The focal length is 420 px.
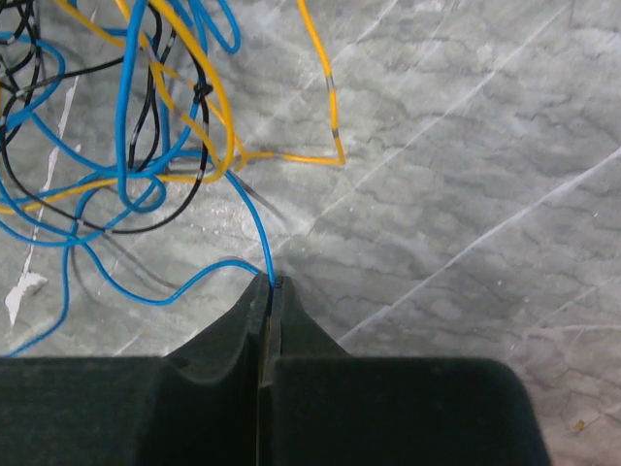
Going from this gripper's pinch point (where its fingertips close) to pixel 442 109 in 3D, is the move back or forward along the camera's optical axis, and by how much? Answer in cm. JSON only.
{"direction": "back", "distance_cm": 2.0}

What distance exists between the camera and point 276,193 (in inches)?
5.69

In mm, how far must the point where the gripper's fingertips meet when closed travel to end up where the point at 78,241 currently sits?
80

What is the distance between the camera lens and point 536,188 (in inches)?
5.17

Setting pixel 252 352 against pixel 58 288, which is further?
pixel 58 288

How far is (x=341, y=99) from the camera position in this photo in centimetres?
13.3

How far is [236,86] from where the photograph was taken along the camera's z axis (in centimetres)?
13.7

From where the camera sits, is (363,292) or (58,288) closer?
(363,292)

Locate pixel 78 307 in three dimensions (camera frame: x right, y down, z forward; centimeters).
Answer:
(-9.8, 3.1, 17.1)

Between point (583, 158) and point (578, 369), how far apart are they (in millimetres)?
71

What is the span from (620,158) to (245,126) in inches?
4.46

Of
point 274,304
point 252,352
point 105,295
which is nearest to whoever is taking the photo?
point 252,352

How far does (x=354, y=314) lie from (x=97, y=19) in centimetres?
13.5

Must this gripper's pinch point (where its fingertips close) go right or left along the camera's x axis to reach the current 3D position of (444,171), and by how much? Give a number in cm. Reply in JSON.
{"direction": "right", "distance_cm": 5.5}

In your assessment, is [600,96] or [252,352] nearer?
[252,352]

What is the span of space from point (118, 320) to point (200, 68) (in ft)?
0.35

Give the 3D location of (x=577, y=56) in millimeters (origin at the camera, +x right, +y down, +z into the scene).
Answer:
(74, -49, 120)

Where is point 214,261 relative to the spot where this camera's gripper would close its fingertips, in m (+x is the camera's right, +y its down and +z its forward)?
(-0.022, -0.007, 0.006)

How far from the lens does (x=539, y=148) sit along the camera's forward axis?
128 mm

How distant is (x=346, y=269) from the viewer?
0.485 feet

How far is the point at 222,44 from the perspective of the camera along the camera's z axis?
13.2cm

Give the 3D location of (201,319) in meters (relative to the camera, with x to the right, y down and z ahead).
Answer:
(-0.043, 0.034, 0.163)

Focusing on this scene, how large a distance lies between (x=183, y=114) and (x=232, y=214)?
38 mm

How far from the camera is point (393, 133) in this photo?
13.3 cm

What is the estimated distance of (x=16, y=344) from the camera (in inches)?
7.19

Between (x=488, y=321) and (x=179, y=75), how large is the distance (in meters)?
0.13

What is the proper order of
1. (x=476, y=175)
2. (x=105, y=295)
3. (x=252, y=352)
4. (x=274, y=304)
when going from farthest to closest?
(x=105, y=295) → (x=476, y=175) → (x=274, y=304) → (x=252, y=352)
